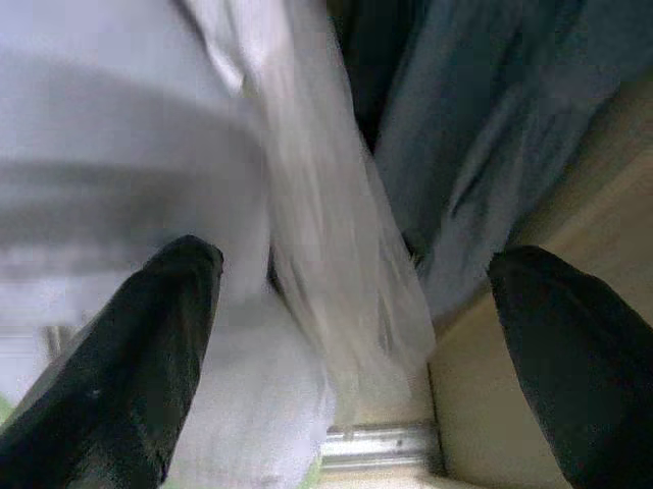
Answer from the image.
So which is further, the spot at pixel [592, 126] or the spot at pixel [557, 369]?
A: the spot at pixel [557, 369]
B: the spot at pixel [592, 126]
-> B
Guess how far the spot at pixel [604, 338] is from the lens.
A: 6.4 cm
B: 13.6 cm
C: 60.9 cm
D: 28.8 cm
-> A
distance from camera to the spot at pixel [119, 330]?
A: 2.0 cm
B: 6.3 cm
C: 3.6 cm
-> B
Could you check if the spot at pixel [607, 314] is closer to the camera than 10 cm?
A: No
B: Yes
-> B
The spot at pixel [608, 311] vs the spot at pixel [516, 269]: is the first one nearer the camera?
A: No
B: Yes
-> B
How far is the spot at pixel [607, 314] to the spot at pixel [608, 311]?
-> 0.1 cm
